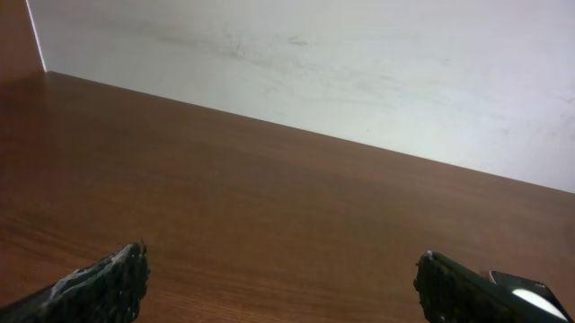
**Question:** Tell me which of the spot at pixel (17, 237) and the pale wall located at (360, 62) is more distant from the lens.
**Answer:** That's the pale wall located at (360, 62).

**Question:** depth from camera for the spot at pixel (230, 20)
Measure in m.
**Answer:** Approximately 0.534 meters.

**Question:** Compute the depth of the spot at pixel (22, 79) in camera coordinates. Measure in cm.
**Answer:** About 55.8 centimeters from the camera.

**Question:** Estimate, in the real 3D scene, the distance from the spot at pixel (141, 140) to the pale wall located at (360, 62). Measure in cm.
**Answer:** Looks like 41.0 centimeters.

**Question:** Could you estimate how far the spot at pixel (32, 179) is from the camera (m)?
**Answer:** That's 0.338 meters.

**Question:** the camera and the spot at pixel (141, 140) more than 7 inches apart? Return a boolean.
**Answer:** true

